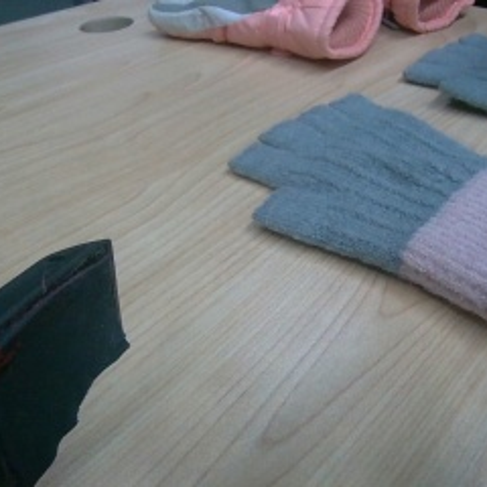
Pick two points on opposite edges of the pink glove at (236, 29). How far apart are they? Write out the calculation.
True size ≈ 18.3 cm
Endpoints: (159, 29), (376, 29)
Size in the image = 376 - 159 = 217 px
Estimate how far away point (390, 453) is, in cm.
12.0
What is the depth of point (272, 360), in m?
0.143
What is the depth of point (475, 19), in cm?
39.5
